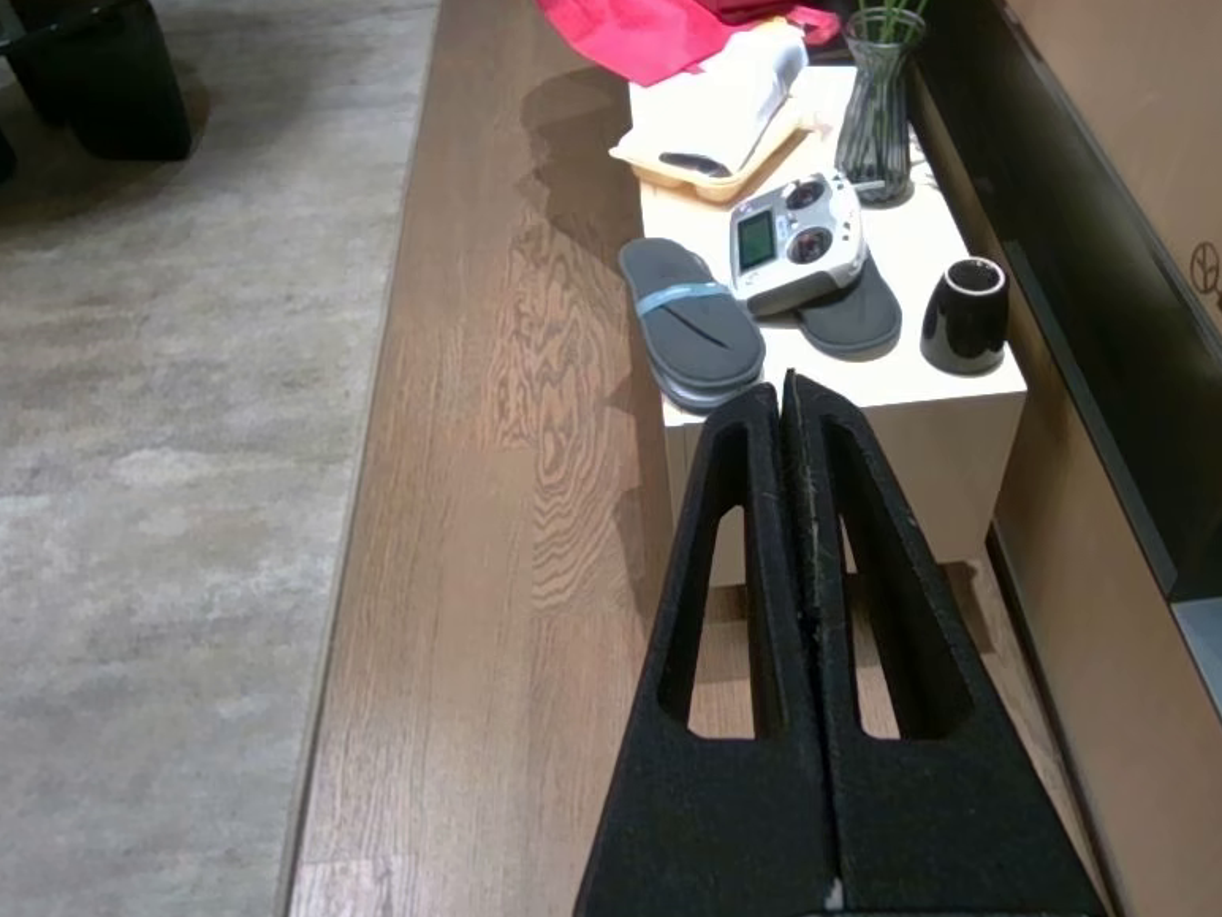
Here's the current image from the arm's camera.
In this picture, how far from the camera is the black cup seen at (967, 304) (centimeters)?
I'd estimate 105.2 centimeters.
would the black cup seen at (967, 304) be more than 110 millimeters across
No.
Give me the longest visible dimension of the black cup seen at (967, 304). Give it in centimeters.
Estimated 12.2 centimeters.
